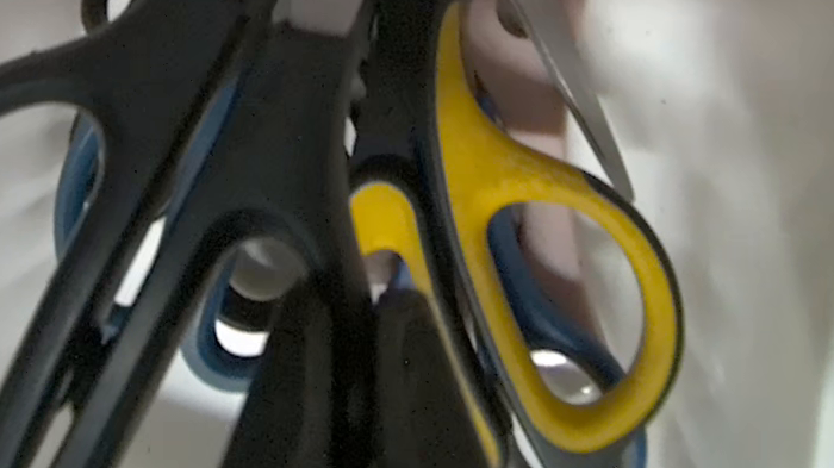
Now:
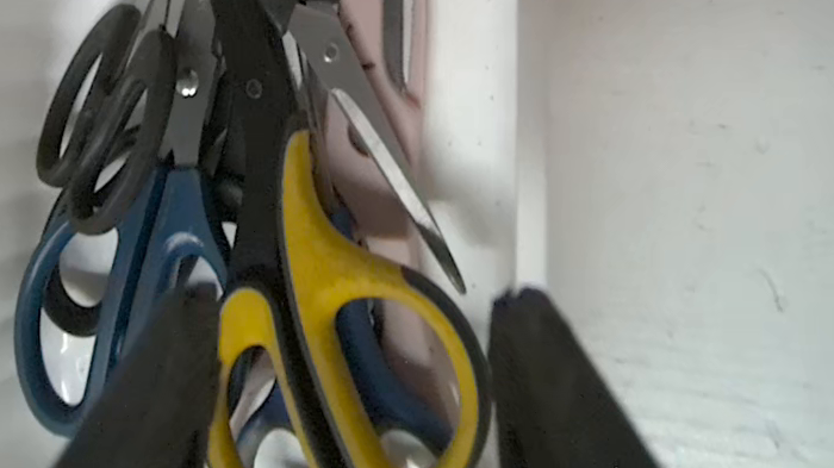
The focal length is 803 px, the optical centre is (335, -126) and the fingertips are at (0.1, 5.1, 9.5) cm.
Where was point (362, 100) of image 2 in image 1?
out of view
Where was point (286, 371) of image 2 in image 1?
[432, 283]
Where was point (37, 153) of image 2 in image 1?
[81, 5]
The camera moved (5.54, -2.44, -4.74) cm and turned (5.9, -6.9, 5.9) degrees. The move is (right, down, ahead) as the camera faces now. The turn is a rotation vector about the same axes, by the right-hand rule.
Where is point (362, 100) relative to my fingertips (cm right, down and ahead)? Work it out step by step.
Same point in image 1: out of view, so can't triangulate
Depth by eye ≈ 21.0 cm
Right of the camera ≈ 0.7 cm
Down from the camera ≈ 5.5 cm
From the fingertips = (right, down, depth) − fingertips = (0.7, 5.5, 21.0) − (0.1, 5.1, 9.5) = (0.6, 0.4, 11.5) cm
Between the fingers? no
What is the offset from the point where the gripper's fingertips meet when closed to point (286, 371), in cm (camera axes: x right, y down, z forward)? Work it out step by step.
Same point in image 1: (432, 283)
Lens distortion: small
Without the rotation = (432, 283) rotated by (-5.9, 6.9, -5.9) degrees = (591, 387)
Disparity in x = 591 − 286 = 305 px
Pixels from centre = 591 − 335 = 256 px
Depth = (focal length × move right − pixels from centre × move ahead) ÷ disparity = (803 × 5.54 − 256 × (-4.74)) ÷ 305 = (4448.62 − (-1213.44)) ÷ 305 = 5662.06 ÷ 305 = 18.6 cm
Right of the camera ≈ -1.1 cm
Down from the camera ≈ 10.8 cm
From the fingertips = (right, down, depth) − fingertips = (-1.1, 10.8, 18.6) − (0.1, 5.1, 9.5) = (-1.2, 5.7, 9.1) cm
Between the fingers? no
